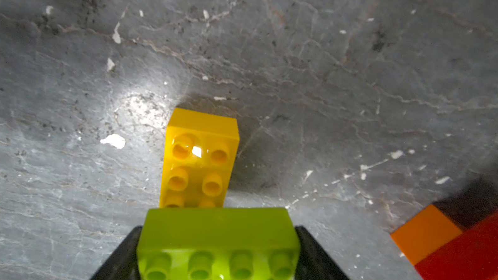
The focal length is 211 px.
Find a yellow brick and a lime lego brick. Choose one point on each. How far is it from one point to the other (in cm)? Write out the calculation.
Yellow brick: pixel (202, 162), depth: about 9.8 cm
Lime lego brick: pixel (217, 253), depth: about 8.6 cm
Gap in the image plane: about 3.3 cm
Depth gap = 9.8 - 8.6 = 1.2 cm
Straight-line distance = sqrt(gap in the image plane^2 + depth gap^2) = sqrt(3.3^2 + 1.2^2) = 3.5 cm
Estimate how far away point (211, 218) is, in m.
0.10
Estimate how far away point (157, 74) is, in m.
0.10
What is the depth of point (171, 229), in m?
0.09
